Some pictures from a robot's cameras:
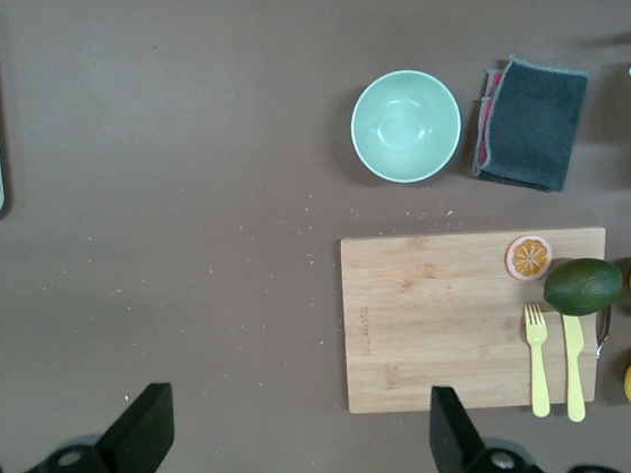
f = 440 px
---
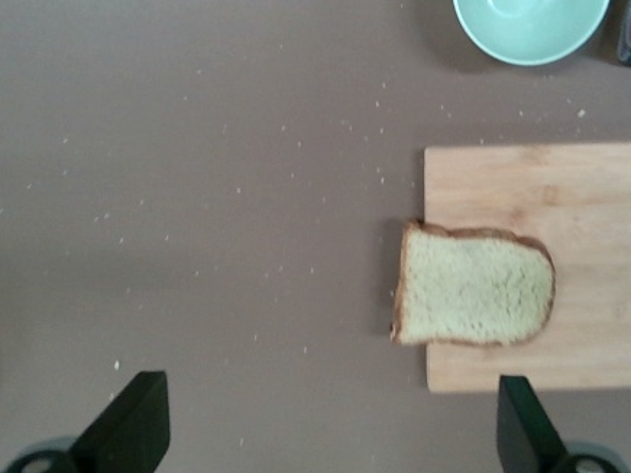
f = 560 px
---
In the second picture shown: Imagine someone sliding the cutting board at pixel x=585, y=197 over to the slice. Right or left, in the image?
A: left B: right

A: left

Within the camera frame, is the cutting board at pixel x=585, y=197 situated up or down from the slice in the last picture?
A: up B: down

A: up

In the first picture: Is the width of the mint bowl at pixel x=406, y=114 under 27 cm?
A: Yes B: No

A: Yes

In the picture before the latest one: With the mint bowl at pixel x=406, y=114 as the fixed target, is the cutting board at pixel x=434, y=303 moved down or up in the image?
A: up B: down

A: up

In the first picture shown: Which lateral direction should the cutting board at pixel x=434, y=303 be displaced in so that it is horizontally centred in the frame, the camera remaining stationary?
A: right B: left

B: left

